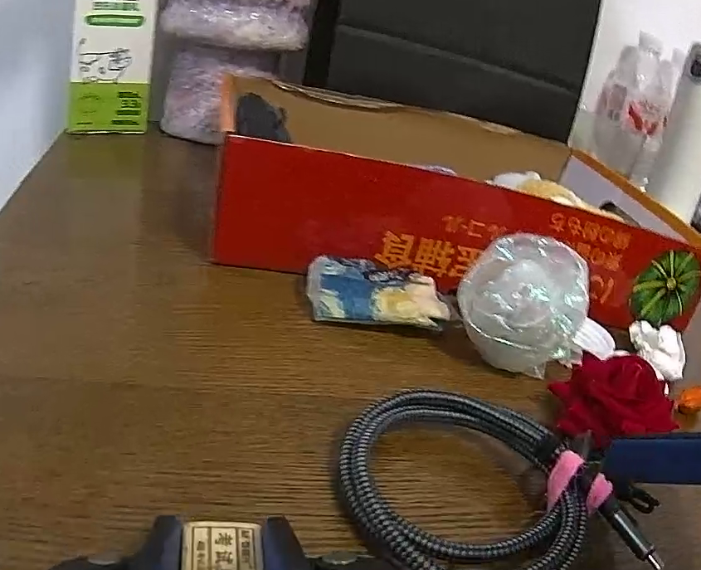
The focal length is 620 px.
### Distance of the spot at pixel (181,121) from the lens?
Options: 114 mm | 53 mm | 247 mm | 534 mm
534 mm

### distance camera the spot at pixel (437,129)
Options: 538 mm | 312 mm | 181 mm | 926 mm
538 mm

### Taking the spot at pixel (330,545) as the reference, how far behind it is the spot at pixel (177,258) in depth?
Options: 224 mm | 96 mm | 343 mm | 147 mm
147 mm

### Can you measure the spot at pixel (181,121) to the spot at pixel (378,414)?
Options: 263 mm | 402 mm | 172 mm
402 mm

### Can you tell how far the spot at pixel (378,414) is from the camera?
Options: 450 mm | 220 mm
220 mm

